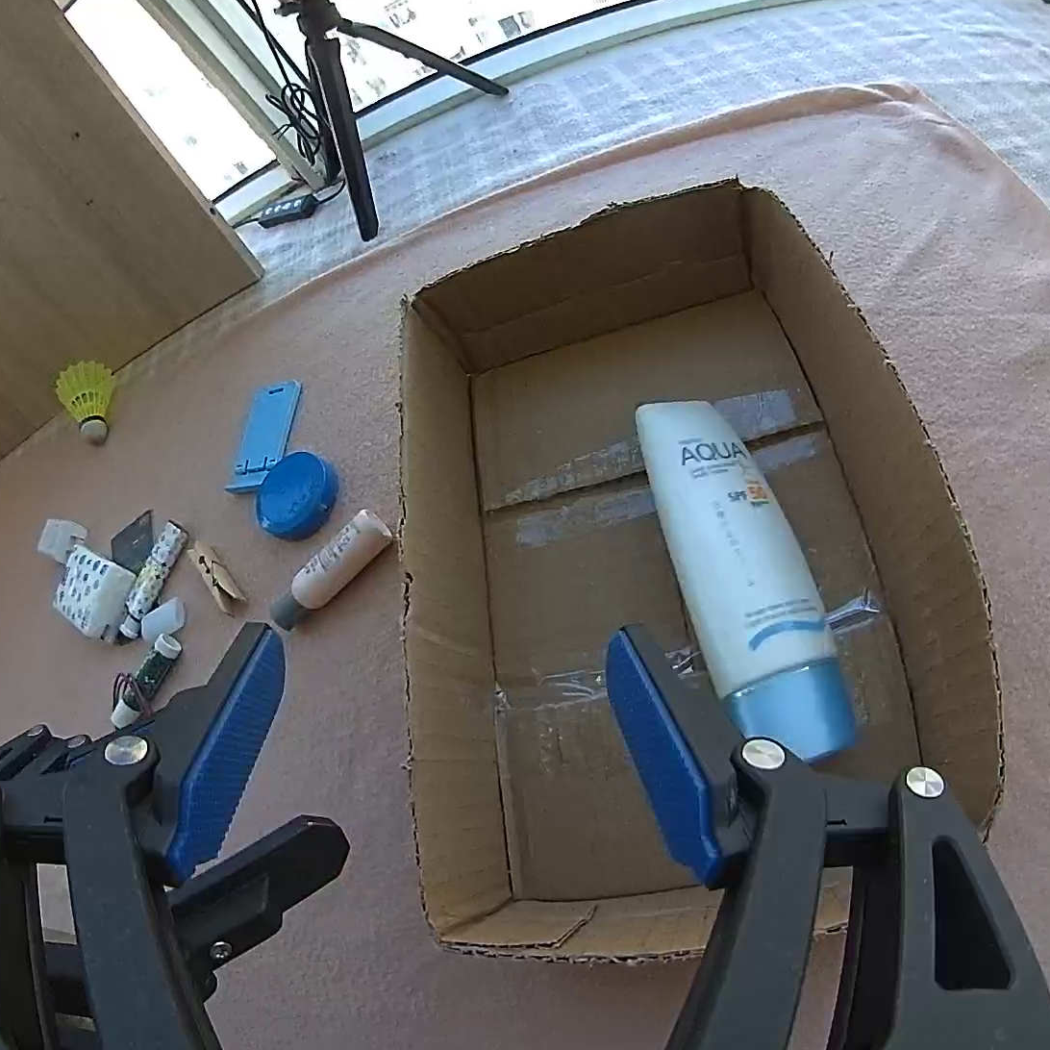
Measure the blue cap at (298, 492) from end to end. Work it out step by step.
Real size ~ 4.8 cm
Endpoints: (277, 535), (317, 454)
Size in pixels = sqrt((317 - 277)**2 + (535 - 454)**2) = 90 px
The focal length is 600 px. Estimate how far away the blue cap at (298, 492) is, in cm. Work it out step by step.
Distance = focal length * real size / size in pixels = 600 * 4.8 / 90 = 32.0 cm
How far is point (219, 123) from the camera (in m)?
0.487
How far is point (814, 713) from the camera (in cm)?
13.7
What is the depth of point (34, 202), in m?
0.388
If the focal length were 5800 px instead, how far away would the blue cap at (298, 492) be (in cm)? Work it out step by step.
Distance = focal length * real size / size in pixels = 5800 * 4.8 / 90 = 309.3 cm
